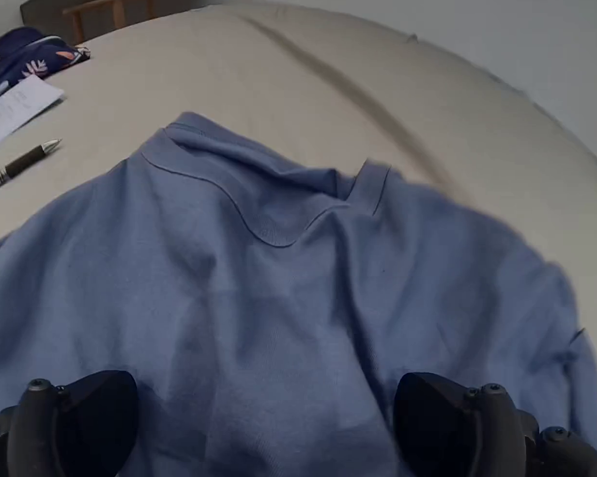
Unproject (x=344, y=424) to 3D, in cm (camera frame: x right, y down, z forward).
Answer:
(2.2, 8.1, 10.3)

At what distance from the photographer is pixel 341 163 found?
0.18 meters

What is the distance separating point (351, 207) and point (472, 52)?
3.775ft

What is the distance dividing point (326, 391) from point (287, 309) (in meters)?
0.04

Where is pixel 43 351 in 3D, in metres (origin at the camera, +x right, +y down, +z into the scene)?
(-0.134, 0.060, 0.095)

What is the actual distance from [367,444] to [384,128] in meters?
0.23

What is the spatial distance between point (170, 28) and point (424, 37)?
925 mm

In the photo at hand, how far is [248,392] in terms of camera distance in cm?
10.5

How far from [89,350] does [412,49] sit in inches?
31.73

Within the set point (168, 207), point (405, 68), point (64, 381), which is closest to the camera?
point (64, 381)

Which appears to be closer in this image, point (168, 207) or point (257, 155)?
point (168, 207)

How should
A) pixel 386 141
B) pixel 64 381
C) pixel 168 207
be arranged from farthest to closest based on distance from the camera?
1. pixel 386 141
2. pixel 168 207
3. pixel 64 381

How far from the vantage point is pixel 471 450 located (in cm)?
6.1

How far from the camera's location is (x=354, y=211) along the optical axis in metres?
0.17

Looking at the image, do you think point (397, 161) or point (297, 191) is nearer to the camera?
point (297, 191)

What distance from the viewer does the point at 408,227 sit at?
6.68 inches

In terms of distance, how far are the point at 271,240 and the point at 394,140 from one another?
0.14 m

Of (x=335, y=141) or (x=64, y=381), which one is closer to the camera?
(x=64, y=381)

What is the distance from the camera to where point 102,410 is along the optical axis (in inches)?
2.82

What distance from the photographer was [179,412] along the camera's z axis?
98 mm

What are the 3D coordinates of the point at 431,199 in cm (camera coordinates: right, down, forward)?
(9.7, -2.9, 18.7)

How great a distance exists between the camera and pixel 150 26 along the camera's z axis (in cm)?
48.7

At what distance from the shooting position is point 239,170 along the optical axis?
0.18 meters
